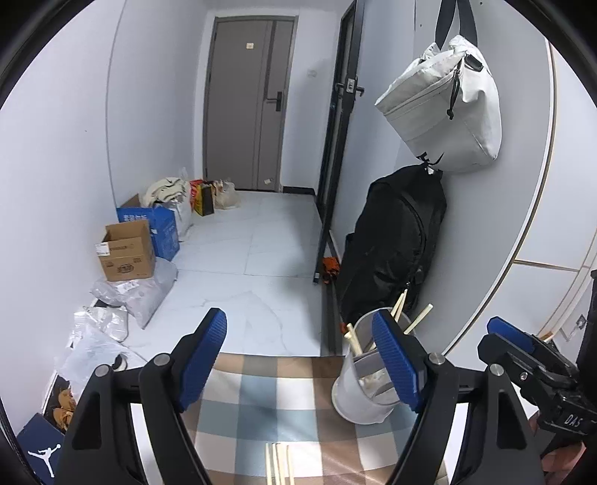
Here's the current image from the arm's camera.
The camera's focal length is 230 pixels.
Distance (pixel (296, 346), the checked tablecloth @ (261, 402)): 58 centimetres
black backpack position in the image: (391, 242)
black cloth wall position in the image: Black cloth wall not visible
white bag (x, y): (444, 108)
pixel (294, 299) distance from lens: 111 centimetres
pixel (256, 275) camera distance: 123 centimetres
